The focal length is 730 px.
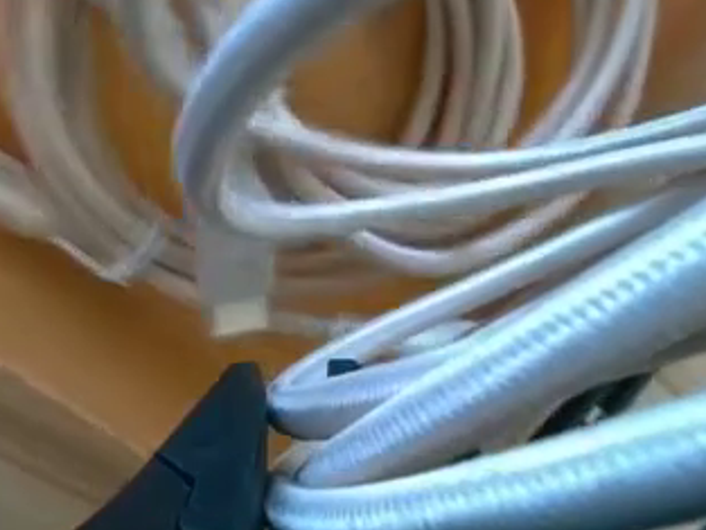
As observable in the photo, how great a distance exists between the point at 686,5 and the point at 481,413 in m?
0.231

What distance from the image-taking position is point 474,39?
223 millimetres

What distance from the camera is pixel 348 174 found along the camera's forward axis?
15.9cm

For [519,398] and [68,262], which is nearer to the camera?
[519,398]

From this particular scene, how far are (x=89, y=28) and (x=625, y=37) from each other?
0.153m

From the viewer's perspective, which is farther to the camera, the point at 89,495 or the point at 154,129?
the point at 89,495

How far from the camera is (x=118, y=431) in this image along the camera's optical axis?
0.227 m

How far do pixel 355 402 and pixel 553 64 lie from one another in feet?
0.606

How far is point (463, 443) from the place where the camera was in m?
0.072

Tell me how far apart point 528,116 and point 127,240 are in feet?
0.435

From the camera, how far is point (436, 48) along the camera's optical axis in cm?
22.5

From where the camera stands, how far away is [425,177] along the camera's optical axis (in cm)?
16.3

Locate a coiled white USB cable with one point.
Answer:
[558,346]

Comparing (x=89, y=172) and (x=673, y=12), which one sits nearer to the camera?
(x=89, y=172)

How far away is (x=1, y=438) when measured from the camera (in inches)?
8.25

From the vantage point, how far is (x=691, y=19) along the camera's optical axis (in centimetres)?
25.6

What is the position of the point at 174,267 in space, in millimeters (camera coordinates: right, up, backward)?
(-50, -1, -200)

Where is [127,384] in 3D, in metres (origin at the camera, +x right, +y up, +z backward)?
(-0.072, -0.038, -0.223)
